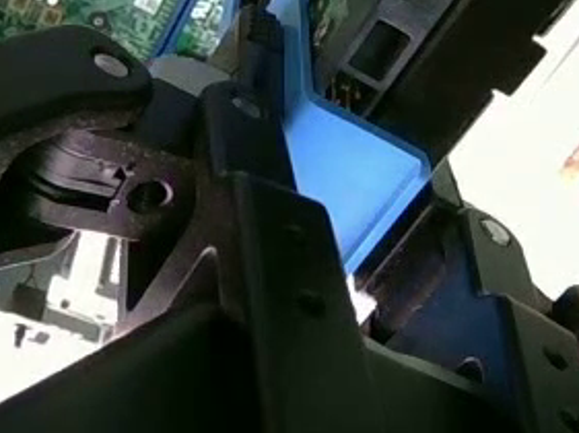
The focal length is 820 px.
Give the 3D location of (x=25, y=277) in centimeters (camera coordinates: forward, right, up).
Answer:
(39.2, -12.7, -2.9)

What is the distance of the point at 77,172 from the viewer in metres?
0.108

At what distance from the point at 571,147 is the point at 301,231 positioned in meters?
0.479

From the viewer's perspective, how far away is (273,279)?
84 millimetres

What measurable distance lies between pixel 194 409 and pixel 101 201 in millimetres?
47

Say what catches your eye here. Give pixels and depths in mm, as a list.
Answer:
- blue carrier (338, 147): 131 mm

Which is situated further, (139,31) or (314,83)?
(139,31)

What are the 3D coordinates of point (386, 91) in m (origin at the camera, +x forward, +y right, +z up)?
(0.133, 0.016, 0.021)

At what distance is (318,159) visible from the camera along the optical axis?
133mm

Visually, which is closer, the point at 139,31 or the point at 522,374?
the point at 522,374

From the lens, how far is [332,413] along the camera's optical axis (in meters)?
0.074

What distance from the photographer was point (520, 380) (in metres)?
0.094

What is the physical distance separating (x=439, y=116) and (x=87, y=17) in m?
0.352

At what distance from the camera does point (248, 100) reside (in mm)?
119

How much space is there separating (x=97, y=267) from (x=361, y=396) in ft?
1.246

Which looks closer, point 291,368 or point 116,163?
point 291,368

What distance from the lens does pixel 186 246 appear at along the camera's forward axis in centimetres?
10.4

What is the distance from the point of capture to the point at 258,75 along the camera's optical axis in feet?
0.454
